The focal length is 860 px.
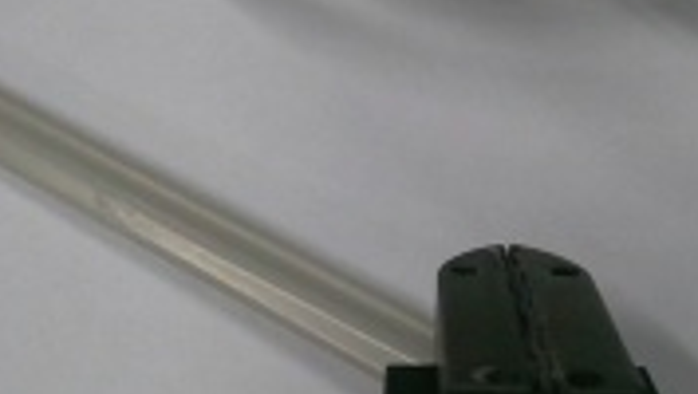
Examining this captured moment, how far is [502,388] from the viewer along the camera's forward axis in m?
0.07

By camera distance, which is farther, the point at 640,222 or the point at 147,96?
the point at 147,96

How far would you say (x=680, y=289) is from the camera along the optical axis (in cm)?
11.8

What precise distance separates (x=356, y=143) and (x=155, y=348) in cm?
4.4

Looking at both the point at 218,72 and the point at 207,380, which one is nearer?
the point at 207,380

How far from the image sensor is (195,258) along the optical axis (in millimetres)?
136

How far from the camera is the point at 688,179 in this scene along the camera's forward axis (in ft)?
0.41

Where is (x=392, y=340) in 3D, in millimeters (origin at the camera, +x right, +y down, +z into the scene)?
(6, 18, 106)

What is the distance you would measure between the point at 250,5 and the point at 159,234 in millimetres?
45

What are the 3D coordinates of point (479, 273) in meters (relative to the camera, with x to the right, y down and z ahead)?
(0.014, 0.009, 0.094)

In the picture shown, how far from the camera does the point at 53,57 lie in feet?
0.52

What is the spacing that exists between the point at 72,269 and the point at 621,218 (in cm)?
8.5

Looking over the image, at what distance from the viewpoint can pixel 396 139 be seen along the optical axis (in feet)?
0.45

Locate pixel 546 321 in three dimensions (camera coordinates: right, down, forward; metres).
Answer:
(0.019, 0.012, 0.083)

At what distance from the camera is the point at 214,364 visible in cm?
12.8

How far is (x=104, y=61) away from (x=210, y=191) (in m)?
0.03

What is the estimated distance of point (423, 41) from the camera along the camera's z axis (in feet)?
0.47

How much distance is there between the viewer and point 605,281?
0.396 feet

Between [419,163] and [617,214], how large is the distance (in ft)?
0.10

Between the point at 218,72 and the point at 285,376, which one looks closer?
the point at 285,376

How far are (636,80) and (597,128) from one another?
0.035ft
